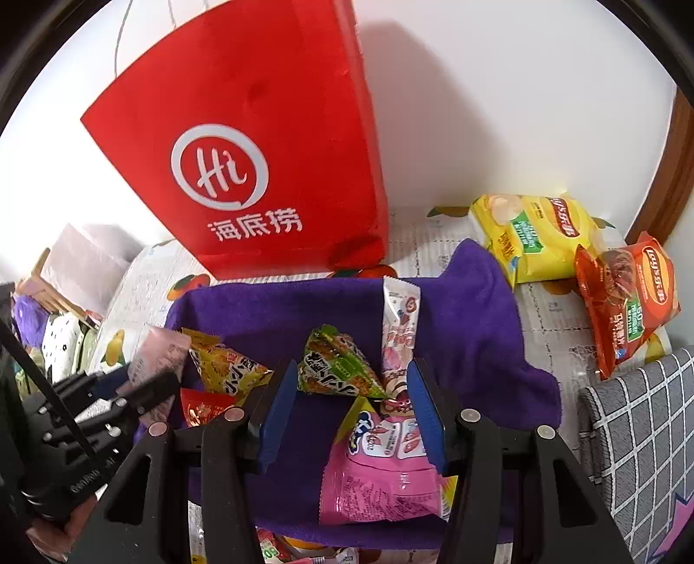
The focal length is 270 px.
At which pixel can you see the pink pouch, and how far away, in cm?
[382,469], 12.6 cm

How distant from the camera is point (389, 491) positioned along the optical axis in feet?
0.393

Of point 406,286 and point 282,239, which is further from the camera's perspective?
point 282,239

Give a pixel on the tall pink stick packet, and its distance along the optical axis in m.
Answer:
(399, 339), 0.196 m

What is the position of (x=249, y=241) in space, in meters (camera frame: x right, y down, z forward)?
(-0.100, -0.054, 0.243)

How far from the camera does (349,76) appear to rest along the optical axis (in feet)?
0.370

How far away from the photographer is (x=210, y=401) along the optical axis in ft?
0.616

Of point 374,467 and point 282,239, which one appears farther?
point 282,239

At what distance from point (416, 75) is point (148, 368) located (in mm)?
343

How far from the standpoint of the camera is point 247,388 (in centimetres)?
20.5

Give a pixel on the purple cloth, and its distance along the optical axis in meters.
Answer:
[277,313], 0.253 meters

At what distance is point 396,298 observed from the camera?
0.203 metres

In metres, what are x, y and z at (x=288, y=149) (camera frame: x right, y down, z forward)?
(-0.043, -0.099, 0.156)

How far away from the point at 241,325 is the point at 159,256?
11.35 inches

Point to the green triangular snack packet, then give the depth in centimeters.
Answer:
(335,367), 17.4 centimeters

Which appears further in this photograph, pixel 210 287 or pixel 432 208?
pixel 432 208

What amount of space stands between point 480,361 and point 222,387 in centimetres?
21.1

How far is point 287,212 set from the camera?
20.7cm

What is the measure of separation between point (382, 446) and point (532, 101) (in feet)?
1.158

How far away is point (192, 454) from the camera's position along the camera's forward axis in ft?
0.206

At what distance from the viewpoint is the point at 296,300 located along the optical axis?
246 millimetres
